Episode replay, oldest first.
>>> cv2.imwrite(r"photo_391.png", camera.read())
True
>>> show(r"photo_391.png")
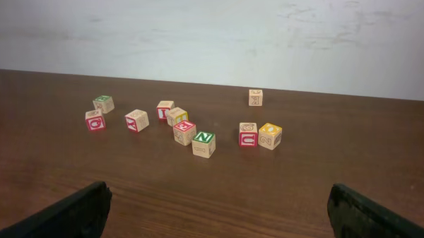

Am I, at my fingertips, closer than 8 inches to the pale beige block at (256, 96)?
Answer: no
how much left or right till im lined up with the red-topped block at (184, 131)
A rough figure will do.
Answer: 2 inches left
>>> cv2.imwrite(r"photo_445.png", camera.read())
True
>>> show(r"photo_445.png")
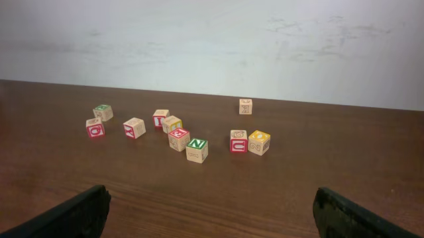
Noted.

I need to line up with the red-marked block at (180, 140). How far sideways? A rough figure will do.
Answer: 2 inches left
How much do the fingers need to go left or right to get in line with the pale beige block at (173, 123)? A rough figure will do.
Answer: 3 inches left
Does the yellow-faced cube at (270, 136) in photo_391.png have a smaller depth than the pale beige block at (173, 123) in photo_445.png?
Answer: yes
